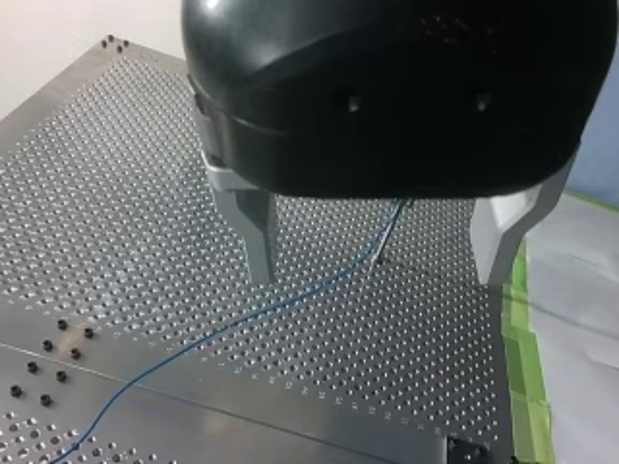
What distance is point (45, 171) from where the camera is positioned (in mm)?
841

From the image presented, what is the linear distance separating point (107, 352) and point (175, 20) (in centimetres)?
117.9

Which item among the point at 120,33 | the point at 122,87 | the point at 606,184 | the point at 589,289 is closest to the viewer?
the point at 589,289

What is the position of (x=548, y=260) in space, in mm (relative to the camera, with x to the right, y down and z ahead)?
(406, 48, 987)

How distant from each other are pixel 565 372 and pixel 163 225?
590mm

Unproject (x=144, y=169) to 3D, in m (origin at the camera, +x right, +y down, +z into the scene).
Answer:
(-0.248, -0.094, 0.897)

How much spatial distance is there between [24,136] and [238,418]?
1.797ft

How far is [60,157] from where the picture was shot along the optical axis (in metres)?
0.87

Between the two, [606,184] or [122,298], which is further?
[606,184]

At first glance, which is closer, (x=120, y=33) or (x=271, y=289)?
(x=271, y=289)

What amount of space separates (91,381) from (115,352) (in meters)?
0.04

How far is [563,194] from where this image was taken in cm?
117.4

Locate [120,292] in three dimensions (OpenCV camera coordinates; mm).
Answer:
(-225, 73, 712)

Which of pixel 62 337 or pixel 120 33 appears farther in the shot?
pixel 120 33

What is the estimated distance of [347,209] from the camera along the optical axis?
948 mm

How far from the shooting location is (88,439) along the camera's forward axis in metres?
0.57

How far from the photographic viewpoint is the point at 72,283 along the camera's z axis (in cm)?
70.5

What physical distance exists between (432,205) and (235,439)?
0.57m

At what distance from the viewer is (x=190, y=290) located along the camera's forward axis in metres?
0.74

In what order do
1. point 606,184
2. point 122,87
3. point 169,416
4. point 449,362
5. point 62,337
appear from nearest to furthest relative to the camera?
point 169,416 → point 62,337 → point 449,362 → point 122,87 → point 606,184

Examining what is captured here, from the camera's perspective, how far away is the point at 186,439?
59.1 cm

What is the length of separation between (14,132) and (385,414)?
66.7 centimetres

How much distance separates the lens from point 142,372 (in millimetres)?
637
